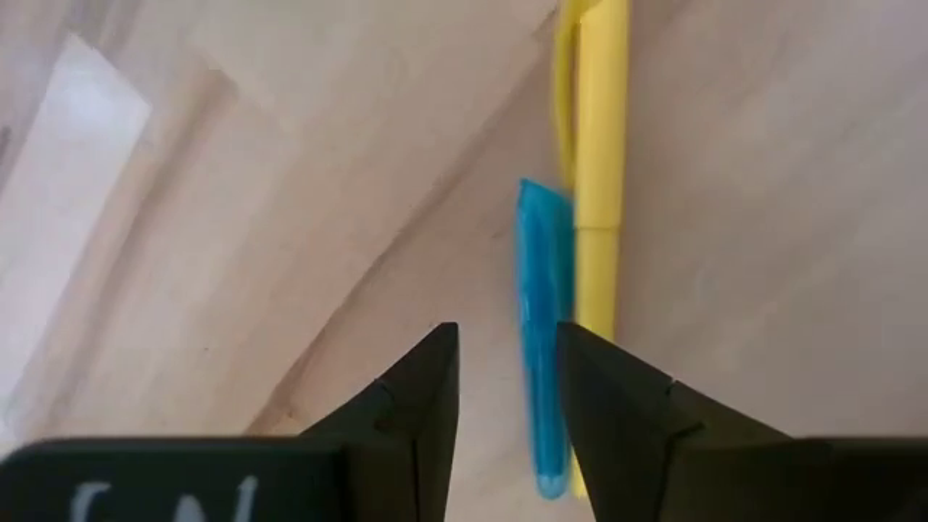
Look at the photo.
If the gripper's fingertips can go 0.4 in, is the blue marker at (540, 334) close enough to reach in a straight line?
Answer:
no
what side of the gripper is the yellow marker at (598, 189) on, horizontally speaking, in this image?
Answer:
right
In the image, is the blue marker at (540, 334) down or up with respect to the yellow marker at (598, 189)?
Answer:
down
